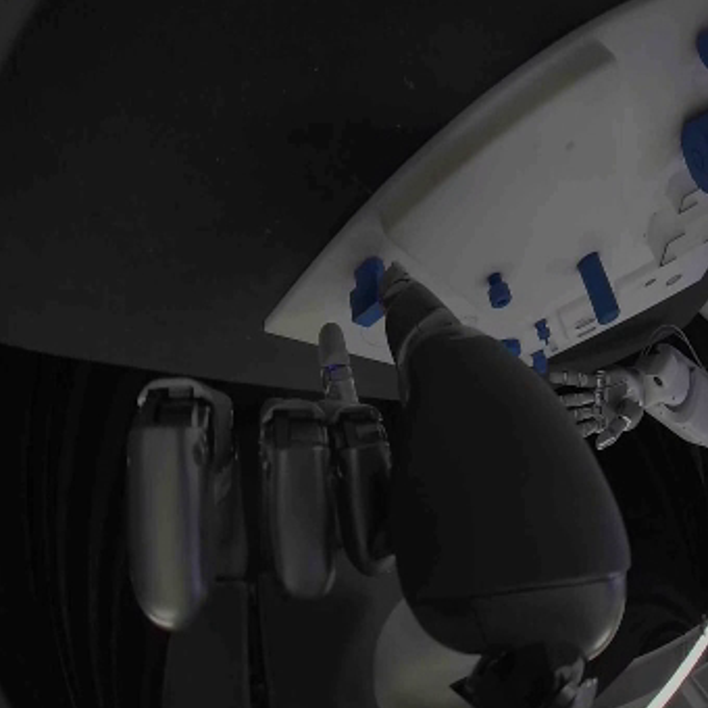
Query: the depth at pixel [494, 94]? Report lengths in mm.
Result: 81 millimetres
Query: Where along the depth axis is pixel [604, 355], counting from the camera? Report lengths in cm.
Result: 43.8 centimetres
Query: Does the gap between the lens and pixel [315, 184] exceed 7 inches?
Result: no
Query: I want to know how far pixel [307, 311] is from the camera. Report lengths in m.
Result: 0.188 metres
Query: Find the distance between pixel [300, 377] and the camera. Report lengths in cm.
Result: 29.2 centimetres
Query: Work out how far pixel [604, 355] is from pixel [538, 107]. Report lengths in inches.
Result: 23.6 inches
